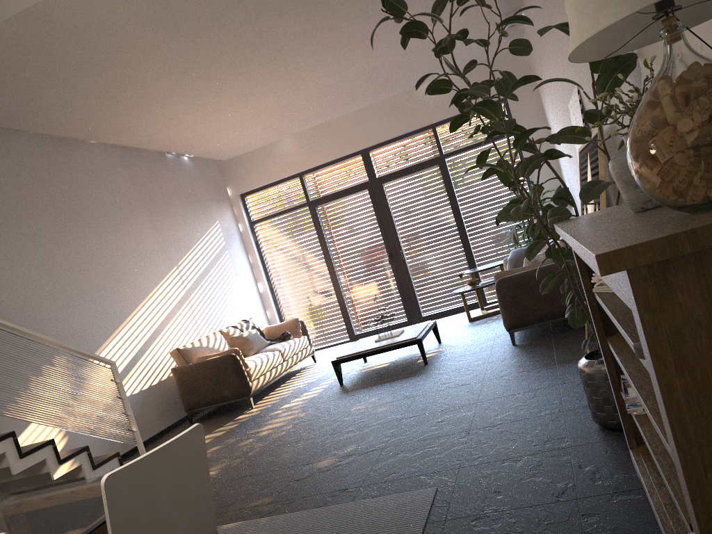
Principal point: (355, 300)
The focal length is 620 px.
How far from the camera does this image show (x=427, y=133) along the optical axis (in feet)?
31.1

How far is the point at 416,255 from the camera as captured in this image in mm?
9825

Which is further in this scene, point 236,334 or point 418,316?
point 418,316

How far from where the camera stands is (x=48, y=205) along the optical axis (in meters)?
6.40

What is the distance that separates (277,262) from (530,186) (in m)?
4.37

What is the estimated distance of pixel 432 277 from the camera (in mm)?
9809

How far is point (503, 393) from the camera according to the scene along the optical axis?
462 centimetres

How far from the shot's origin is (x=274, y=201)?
33.9 feet

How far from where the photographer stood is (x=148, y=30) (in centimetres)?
471

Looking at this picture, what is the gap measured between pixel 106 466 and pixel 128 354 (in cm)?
216

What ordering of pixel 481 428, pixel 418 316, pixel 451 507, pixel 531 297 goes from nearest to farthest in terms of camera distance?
pixel 451 507 → pixel 481 428 → pixel 531 297 → pixel 418 316

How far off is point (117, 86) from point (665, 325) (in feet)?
18.5

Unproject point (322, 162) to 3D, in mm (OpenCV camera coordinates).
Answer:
(-528, -2213, 9834)

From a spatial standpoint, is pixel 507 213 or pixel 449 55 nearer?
pixel 507 213

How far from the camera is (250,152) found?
10.1 metres

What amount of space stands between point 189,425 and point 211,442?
1.35 meters

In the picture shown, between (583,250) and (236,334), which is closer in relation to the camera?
(583,250)

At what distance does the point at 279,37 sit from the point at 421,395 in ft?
11.4

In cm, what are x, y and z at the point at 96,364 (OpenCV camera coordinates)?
(-215, 53, 511)

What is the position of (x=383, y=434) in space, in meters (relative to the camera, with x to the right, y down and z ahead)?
(0.20, 0.98, 4.50)

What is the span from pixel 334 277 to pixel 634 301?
30.0 ft

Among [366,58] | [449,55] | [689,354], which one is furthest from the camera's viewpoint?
[449,55]

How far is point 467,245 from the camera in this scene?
951cm
